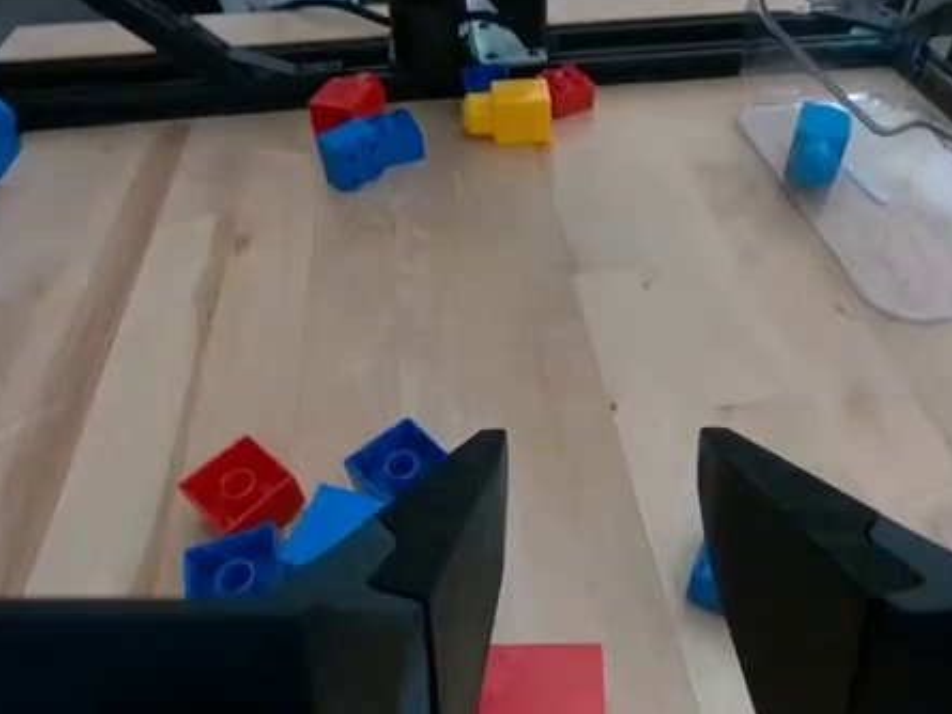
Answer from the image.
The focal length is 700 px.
> Which way should the camera pan to push the red block at (240, 490) further from the centre of the view, right or left?
right
> Suppose the image were accidentally flipped left-to-right. On which side of centre would the small blue block at (229, 567) then be, left or right?
right
> To put the red block at (240, 490) dead centre, is aiming the camera a bit more to the left the correct fix?
yes
> Hooking the small blue block at (229, 567) and towing it leftward across the picture would take it which way, toward the centre or away from the centre?
away from the centre
